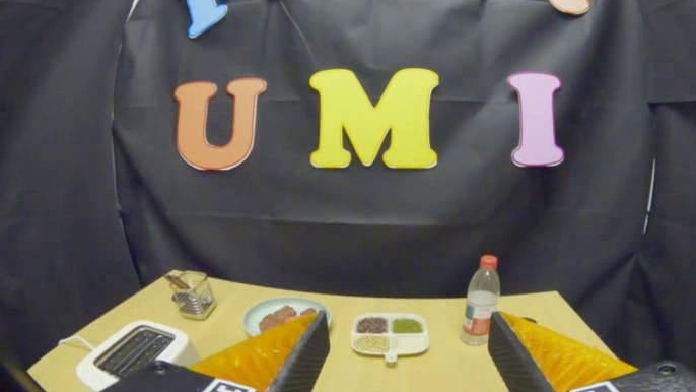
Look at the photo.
Prompt: Tell me the distance between the camera and the spot at (431,189). (in cm)
Response: 85 cm, roughly.

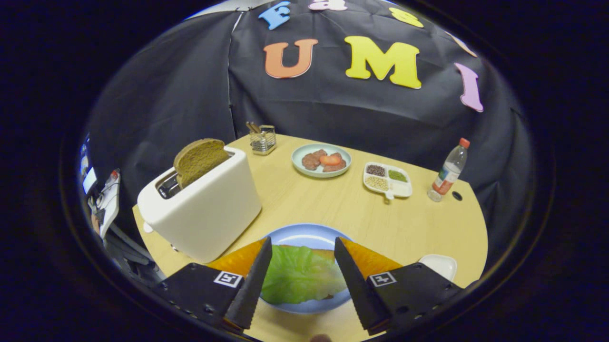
Prompt: Tell me the distance between the camera and the brown bread slice at (200,158). (in cm)
Response: 19 cm, roughly.

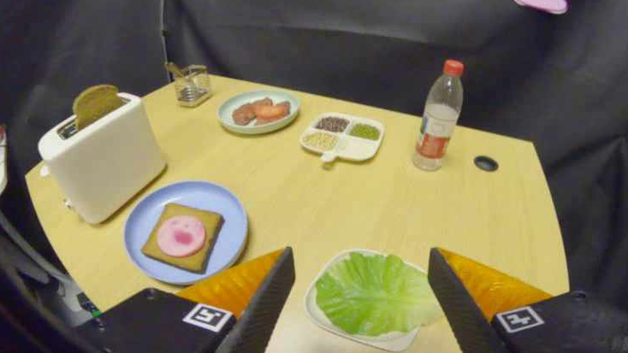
Prompt: Tell me the distance between the camera and the spot at (174,51). (in cm)
Response: 97 cm, roughly.

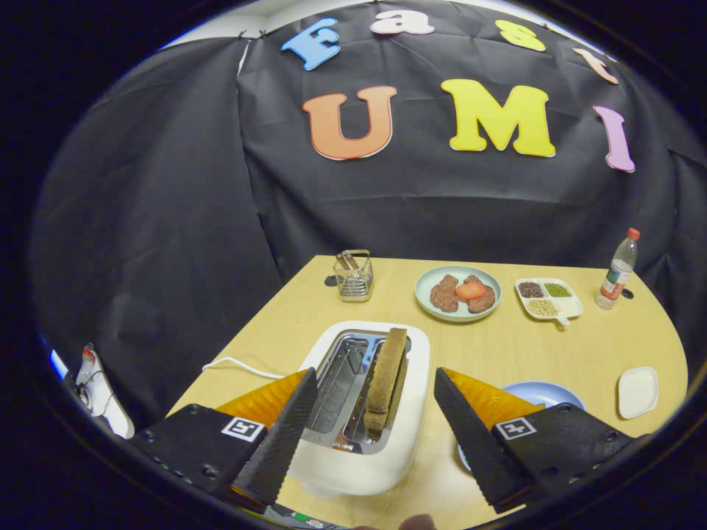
Prompt: Tell me the distance between the camera and the spot at (335,244). (in cm)
Response: 87 cm, roughly.

